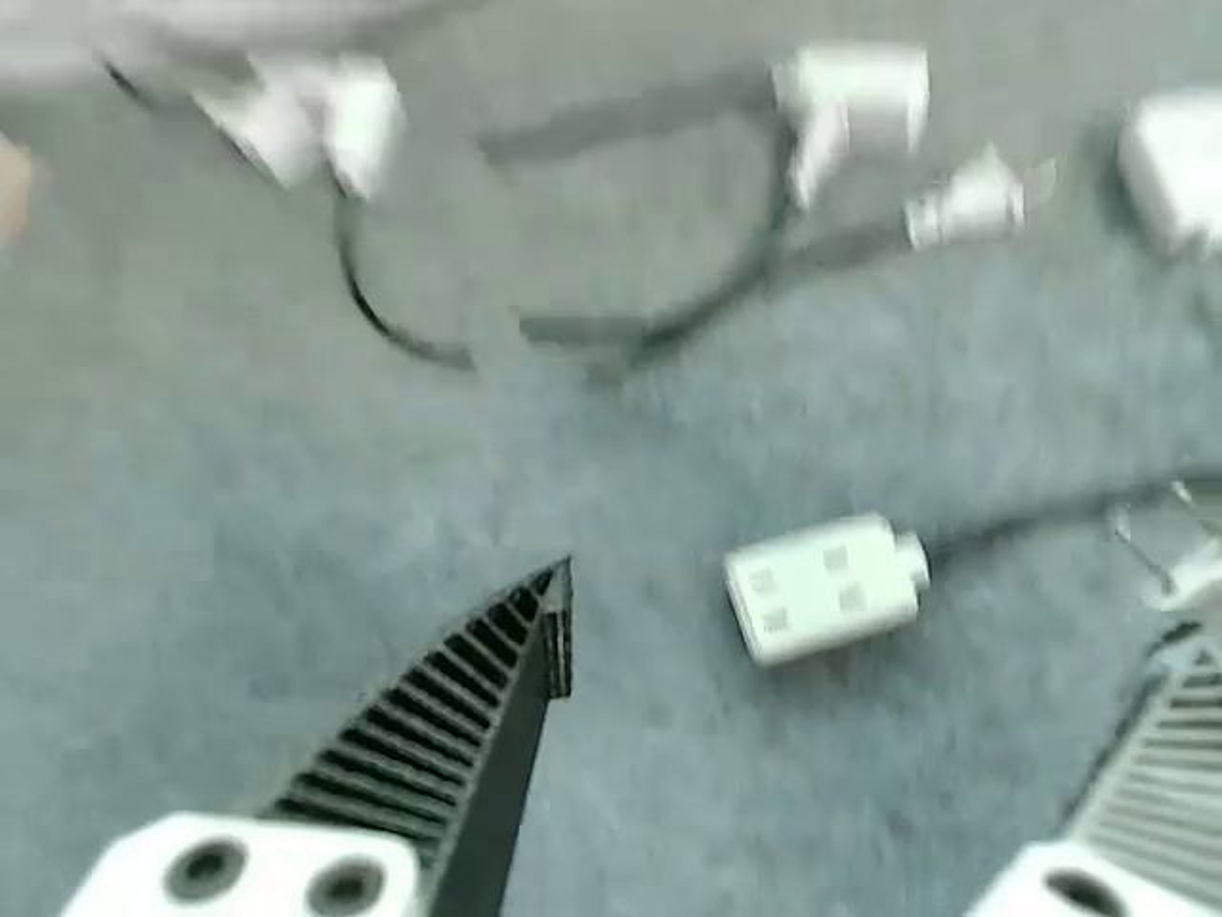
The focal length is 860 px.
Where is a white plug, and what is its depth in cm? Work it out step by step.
Pixel: (821, 587)
Endpoints: (735, 613), (923, 555)
Size in pixels = √((923 - 735)² + (613 - 555)²) = 197 px
Real size ≈ 5.7 cm
Depth = focal length × real size / size in pixels = 860 × 5.7 / 197 = 24.9 cm
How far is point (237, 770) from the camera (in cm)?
28.0
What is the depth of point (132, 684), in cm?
30.3
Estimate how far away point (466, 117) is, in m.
0.39
